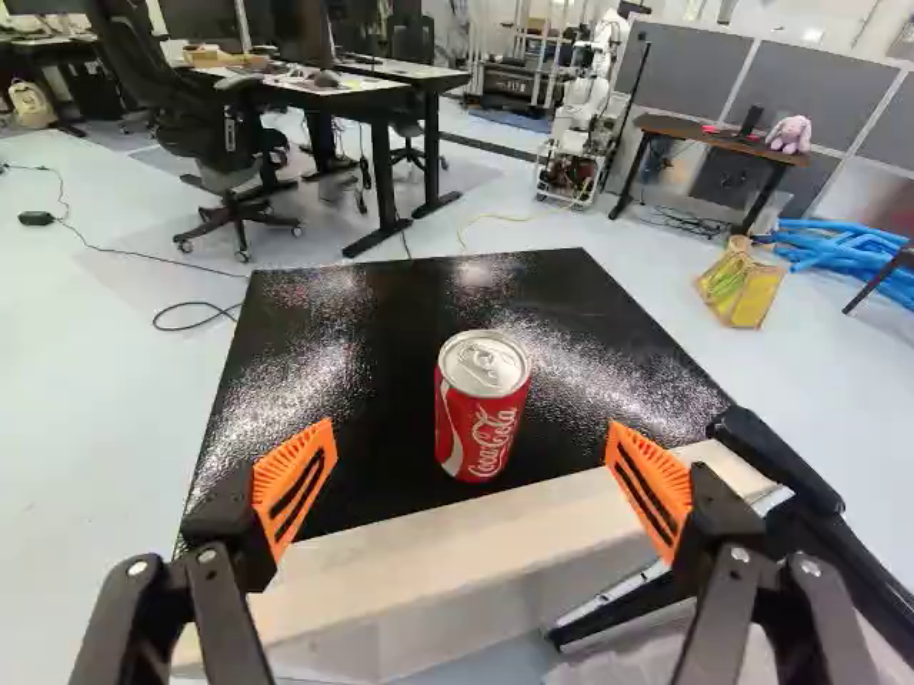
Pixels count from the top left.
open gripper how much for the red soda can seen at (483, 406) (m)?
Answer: 0.056 metres
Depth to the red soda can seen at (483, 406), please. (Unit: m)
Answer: 0.192 metres
